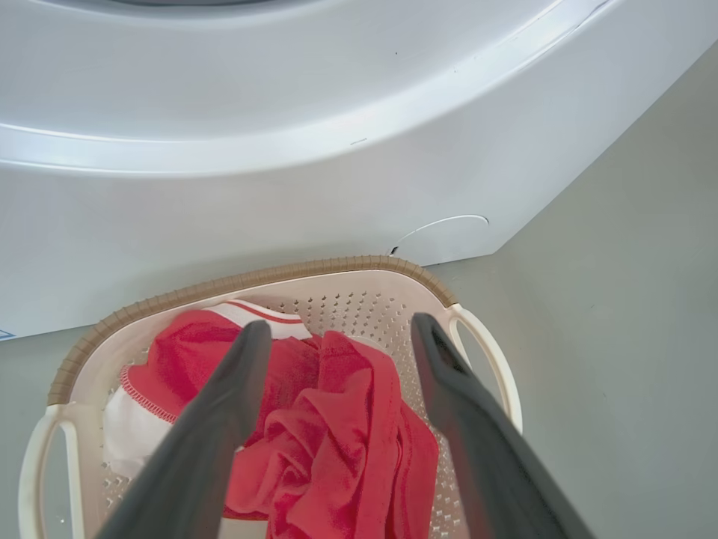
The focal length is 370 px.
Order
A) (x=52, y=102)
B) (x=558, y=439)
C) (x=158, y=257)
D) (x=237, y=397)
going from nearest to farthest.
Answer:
1. (x=237, y=397)
2. (x=52, y=102)
3. (x=158, y=257)
4. (x=558, y=439)

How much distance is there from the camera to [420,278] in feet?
0.917

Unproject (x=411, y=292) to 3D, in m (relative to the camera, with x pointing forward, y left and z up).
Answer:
(0.291, -0.042, -0.018)

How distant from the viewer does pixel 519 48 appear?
177 mm

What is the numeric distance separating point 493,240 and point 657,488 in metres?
0.305

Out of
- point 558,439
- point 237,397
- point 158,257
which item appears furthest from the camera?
point 558,439

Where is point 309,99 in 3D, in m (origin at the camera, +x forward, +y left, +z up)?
(0.183, 0.026, 0.087)

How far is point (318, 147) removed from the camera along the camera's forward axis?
199 millimetres

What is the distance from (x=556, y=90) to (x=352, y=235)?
0.168 meters

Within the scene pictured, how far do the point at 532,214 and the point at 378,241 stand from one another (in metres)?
0.166

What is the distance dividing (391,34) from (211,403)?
0.169 meters

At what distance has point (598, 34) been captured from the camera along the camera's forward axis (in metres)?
0.170

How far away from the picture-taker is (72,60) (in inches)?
5.21

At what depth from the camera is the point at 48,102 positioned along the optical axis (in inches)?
5.66

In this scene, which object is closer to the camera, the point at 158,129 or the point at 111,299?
the point at 158,129

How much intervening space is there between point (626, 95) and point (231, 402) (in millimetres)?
278

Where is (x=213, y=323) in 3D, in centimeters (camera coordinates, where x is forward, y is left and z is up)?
(24.4, 9.8, -3.7)

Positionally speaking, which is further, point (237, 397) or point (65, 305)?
point (65, 305)

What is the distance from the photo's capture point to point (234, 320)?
0.249 m

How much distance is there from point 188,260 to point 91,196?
3.56 inches

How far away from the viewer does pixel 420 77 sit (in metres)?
0.187

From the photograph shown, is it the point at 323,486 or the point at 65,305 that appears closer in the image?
the point at 323,486

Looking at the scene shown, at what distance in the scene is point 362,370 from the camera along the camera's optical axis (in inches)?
7.25
